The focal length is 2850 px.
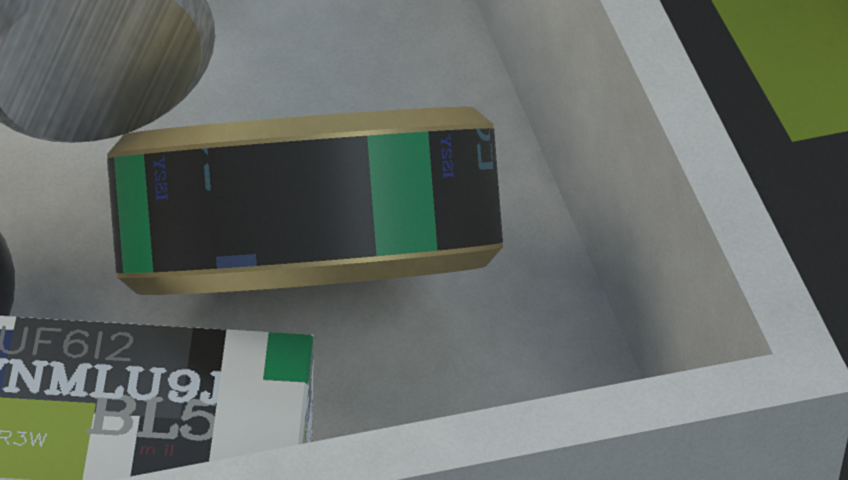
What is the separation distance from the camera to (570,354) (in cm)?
65.1

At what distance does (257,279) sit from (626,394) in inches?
3.40

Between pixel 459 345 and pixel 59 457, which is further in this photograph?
pixel 459 345

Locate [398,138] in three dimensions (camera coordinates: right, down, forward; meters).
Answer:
(-0.005, -0.021, 0.590)

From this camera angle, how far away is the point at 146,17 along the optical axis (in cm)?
59.6

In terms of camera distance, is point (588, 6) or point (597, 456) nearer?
point (597, 456)

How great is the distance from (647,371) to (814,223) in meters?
0.07

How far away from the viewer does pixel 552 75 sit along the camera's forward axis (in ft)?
2.22

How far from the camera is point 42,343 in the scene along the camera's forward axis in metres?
0.60

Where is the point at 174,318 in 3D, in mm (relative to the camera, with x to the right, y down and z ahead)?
(-57, 18, 654)

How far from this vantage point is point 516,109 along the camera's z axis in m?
0.71

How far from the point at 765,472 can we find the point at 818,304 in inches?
4.53

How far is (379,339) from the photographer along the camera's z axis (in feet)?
2.14

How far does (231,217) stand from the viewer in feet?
1.92

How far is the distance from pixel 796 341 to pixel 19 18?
0.17 meters

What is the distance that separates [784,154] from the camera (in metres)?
0.70

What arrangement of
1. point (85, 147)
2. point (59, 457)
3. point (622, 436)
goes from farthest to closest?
point (85, 147) > point (59, 457) > point (622, 436)
